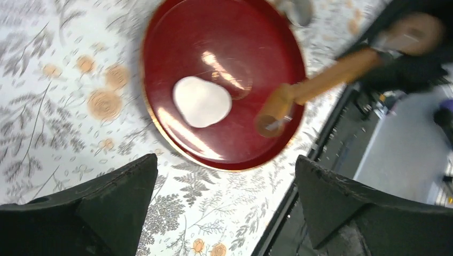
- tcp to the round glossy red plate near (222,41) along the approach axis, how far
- 276 mm ahead.
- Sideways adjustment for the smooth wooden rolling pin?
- My estimate is 157 mm to the right.
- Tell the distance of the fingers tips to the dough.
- Around 217 mm to the dough.
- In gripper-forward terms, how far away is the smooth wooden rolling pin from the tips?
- Around 101 mm to go.
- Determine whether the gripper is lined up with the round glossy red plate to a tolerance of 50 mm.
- no
